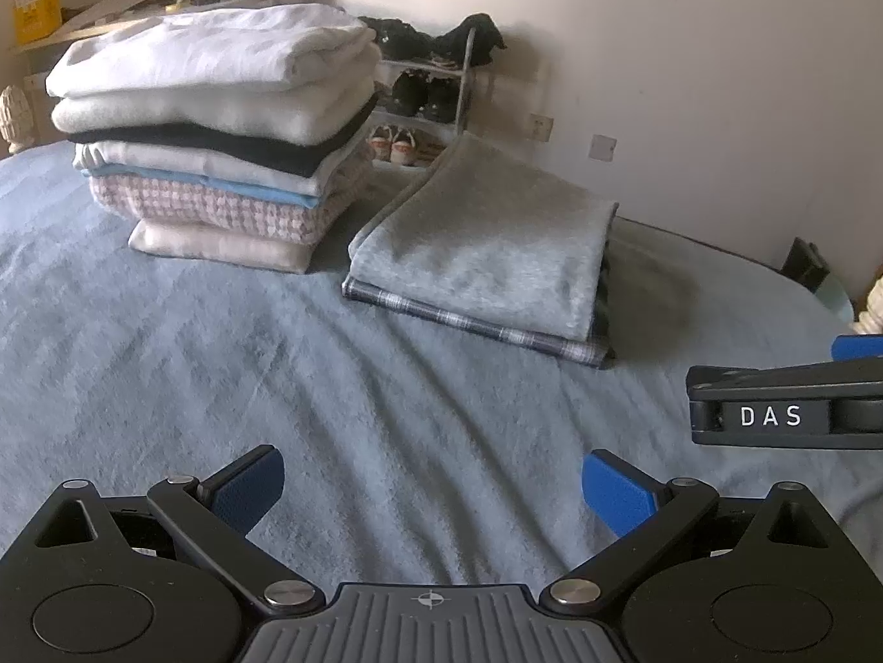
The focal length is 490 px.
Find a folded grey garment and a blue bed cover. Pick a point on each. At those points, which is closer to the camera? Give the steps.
Folded grey garment: pixel (488, 243), depth ≈ 43.2 cm
Blue bed cover: pixel (237, 379), depth ≈ 36.7 cm
Depths: 36.7 < 43.2
Closer: blue bed cover
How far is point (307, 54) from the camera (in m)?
0.319
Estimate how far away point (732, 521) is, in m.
0.080
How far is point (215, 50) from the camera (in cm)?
29.9
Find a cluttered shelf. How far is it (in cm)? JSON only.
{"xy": [128, 11], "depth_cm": 99.2}
